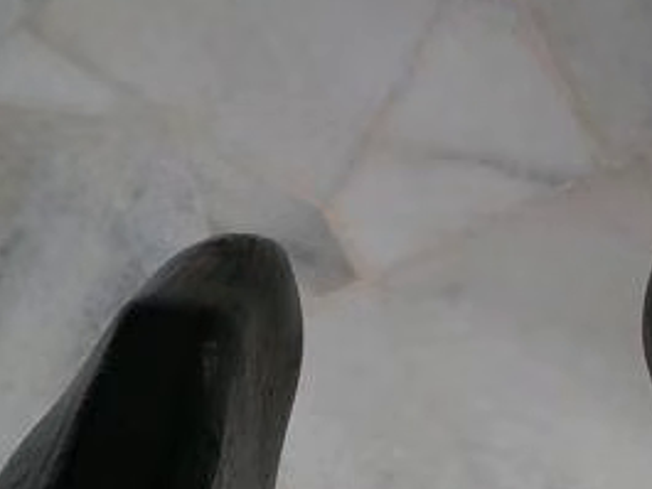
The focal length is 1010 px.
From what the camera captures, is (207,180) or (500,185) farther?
(207,180)

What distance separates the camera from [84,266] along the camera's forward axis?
0.843 m

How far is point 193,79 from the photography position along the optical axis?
813 millimetres

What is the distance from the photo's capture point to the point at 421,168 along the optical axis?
28.86 inches

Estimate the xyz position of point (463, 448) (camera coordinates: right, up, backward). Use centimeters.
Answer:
(9.8, -14.5, -71.4)

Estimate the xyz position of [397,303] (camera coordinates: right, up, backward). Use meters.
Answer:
(0.053, -0.043, -0.736)

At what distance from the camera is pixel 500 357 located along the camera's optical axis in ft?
2.315

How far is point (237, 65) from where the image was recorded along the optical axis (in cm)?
79.8

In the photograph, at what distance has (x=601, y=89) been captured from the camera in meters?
0.684

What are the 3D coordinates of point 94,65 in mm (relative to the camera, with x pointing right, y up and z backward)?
(-192, 150, -849)

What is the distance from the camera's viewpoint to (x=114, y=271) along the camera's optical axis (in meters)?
0.832

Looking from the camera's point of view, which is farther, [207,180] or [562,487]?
[207,180]

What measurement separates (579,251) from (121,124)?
1.274 feet

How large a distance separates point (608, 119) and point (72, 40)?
0.454 m

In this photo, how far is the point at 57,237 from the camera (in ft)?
2.803

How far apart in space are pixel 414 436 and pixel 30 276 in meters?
0.357

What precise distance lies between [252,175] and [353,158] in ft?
0.278

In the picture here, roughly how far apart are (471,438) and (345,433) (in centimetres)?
9.5

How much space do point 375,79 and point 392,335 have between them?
19.1cm

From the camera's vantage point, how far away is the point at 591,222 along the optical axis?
0.684 metres
